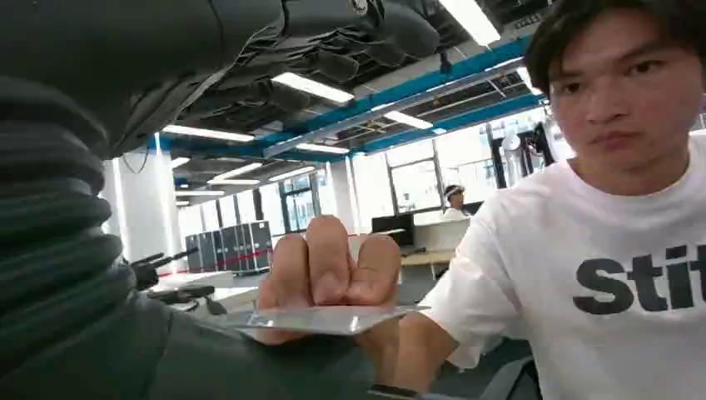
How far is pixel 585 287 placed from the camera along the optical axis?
17.16 inches

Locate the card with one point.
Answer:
(320, 320)

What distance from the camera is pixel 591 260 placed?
0.435 m

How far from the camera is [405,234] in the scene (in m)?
2.690

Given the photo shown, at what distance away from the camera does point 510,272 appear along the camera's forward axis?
474 mm

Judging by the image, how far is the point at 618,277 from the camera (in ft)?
1.388

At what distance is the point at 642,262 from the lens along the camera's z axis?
1.360 ft

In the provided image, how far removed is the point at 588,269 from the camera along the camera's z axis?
1.428 feet

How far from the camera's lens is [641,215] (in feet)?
1.355
